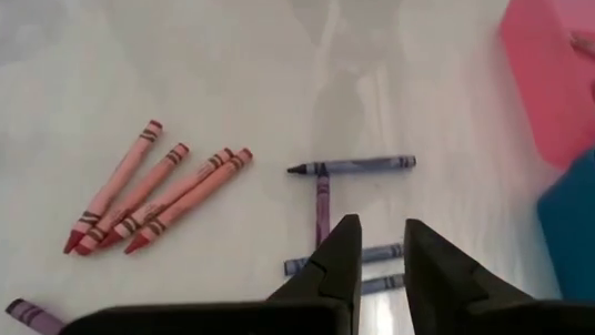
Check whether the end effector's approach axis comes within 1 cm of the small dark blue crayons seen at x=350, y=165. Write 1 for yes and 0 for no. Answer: 0
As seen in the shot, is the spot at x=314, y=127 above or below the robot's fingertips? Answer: above
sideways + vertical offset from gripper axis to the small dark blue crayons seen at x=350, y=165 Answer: 1.0 cm left, 2.7 cm down
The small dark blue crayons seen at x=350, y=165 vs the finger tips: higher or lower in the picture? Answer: higher
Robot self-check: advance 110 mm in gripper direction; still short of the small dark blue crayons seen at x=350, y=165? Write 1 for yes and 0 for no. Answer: 1
